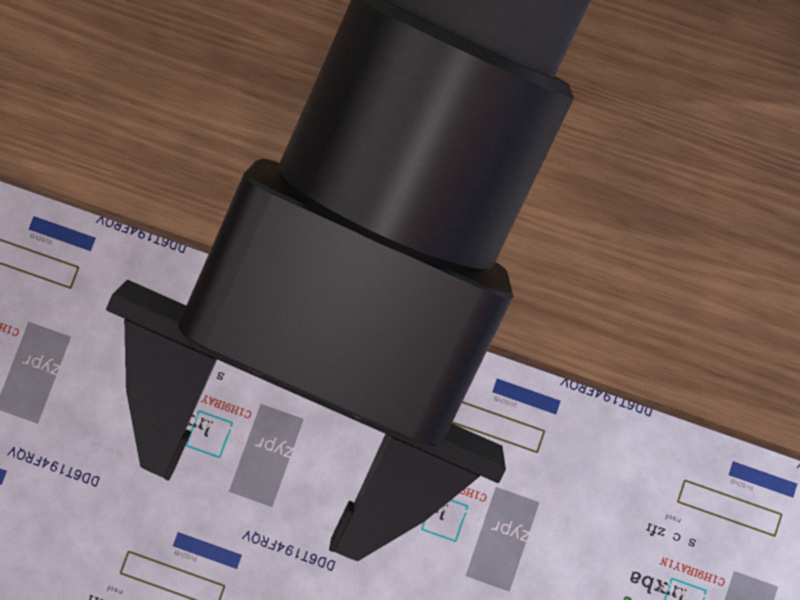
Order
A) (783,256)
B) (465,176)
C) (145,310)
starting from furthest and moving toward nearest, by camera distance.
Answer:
(783,256) → (145,310) → (465,176)

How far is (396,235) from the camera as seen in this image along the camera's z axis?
41.2cm

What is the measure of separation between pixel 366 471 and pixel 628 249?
0.821m

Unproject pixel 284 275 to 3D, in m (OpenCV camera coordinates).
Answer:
(-0.034, -0.007, 0.426)

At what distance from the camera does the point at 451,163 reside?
1.340ft

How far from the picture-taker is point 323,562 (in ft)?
5.309

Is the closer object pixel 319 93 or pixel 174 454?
pixel 319 93

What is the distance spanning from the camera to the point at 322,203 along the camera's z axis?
16.39 inches

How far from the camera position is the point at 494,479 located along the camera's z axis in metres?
0.455

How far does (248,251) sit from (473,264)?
6.6 cm

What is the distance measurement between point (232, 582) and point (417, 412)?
4.031ft

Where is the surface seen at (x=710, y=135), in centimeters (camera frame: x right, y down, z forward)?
(18.5, -9.8, 86.7)

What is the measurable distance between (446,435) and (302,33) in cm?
46.9

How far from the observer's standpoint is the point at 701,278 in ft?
2.811

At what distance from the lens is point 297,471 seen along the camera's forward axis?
1.630 metres

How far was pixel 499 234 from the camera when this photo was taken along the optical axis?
1.414ft

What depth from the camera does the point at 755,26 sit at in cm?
87.5

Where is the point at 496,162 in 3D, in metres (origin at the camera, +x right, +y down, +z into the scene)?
(0.027, -0.039, 0.414)

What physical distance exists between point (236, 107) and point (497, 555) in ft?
2.874

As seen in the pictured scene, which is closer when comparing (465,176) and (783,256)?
(465,176)

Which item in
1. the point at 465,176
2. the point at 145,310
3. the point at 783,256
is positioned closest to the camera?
the point at 465,176

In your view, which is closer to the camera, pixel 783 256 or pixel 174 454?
pixel 174 454
